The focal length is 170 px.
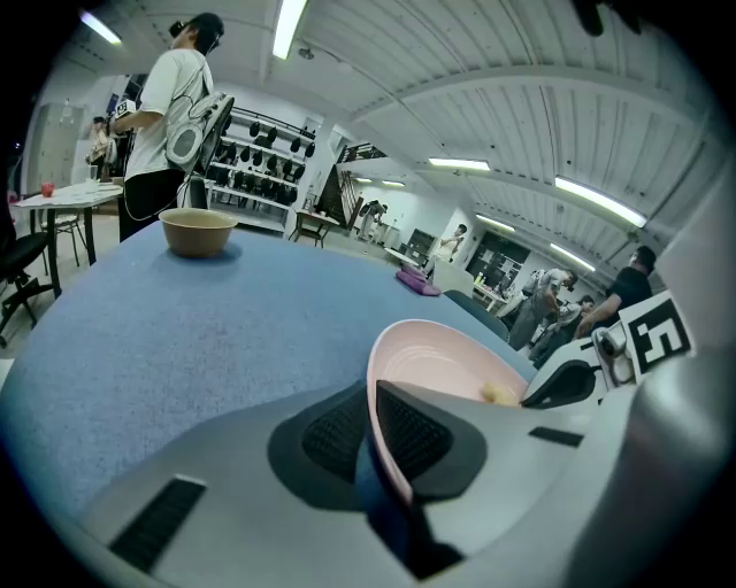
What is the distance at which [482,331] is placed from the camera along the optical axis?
1.363 ft

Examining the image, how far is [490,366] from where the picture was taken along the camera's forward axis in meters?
0.198

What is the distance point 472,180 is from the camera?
284.4cm

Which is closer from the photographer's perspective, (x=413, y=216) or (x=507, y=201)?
(x=507, y=201)

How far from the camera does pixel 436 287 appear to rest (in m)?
0.558

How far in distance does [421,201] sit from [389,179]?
1311 mm

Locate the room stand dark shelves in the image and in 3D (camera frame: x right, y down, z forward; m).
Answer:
[267,161], at (-1.586, -2.118, 2.135)

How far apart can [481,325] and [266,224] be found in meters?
3.365

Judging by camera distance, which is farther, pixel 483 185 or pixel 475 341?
pixel 483 185

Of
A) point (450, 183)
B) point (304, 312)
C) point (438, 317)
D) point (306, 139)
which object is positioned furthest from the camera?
point (450, 183)

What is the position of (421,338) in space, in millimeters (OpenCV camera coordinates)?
(65, 53, 198)

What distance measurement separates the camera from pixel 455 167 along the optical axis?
2.567 meters

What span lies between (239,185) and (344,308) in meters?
3.289

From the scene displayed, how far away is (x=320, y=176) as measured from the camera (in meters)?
4.132

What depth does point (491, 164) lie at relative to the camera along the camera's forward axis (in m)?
2.122

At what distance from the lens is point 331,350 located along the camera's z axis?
160 mm

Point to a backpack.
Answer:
(186, 142)

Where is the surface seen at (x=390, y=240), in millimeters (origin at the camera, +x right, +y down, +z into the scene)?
(665, -1531, 4811)

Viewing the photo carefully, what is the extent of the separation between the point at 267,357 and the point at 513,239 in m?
5.643
